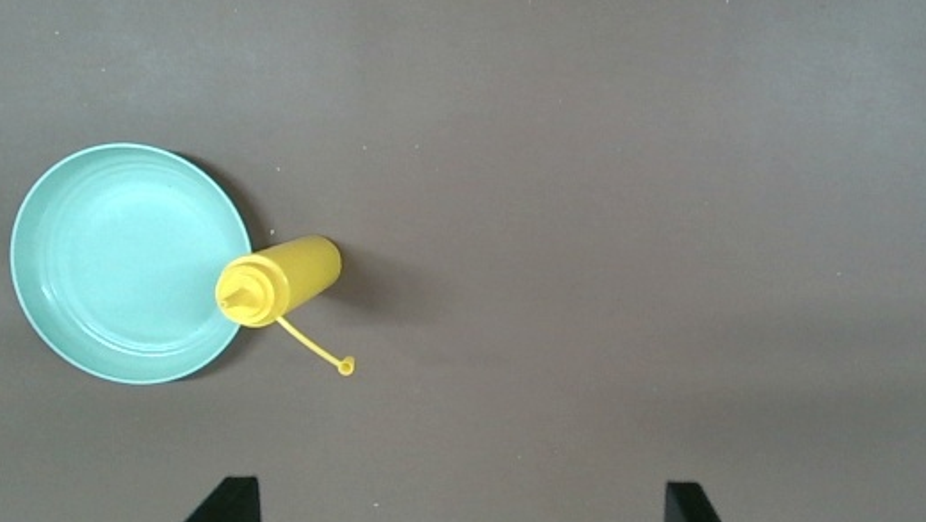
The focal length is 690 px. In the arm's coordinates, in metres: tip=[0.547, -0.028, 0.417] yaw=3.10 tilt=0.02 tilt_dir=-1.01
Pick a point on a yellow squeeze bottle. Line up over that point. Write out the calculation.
Yellow squeeze bottle: at (269, 282)
Where the gripper would land: (502, 268)
Error right in the image ~ -0.145 m
Error up in the image ~ 0.013 m (as if seen from straight overhead; perspective puts the point's pixel below the landing spot)
Image right, in the arm's axes = (cos(yaw), sin(yaw)) = (cos(3.10), sin(3.10)) = (-0.999, 0.042)
Image up, in the arm's axes = (-sin(yaw), cos(yaw)) = (-0.042, -0.999)
Move = error right * image right + error up * image up = -0.145 * (-0.999, 0.042) + 0.013 * (-0.042, -0.999) = (0.144, -0.019) m
New position = tip + move = (0.547, -0.028) + (0.144, -0.019) = (0.691, -0.047) m
Distance to move = sqrt(0.144**2 + (-0.019)**2) = 0.145 m
Already lined up (within 0.02 m)? 0.145 >= 0.02, so no
